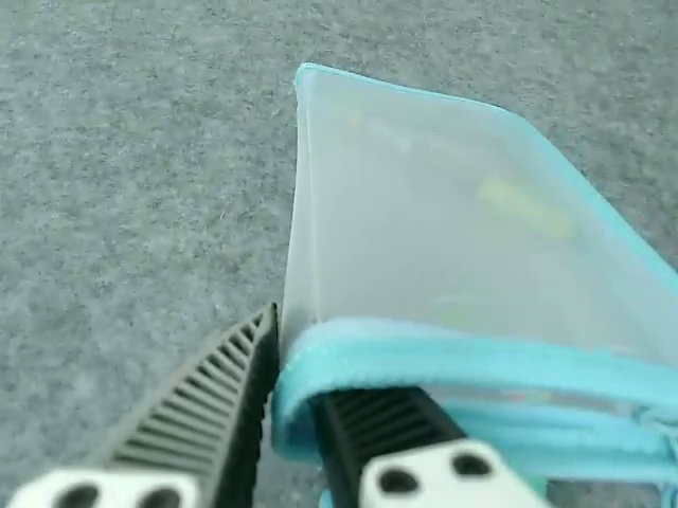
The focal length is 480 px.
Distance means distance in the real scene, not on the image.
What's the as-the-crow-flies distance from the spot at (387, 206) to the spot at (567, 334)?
approximately 10.0 centimeters
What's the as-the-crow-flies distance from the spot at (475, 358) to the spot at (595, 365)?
approximately 3.3 centimeters
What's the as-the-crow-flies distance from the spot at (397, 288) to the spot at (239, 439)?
approximately 13.1 centimeters
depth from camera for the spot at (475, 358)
approximately 10.3 centimeters
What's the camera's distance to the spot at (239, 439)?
approximately 8.6 centimeters
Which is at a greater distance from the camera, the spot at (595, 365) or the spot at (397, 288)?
the spot at (397, 288)
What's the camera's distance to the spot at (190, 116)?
approximately 25.9 centimeters
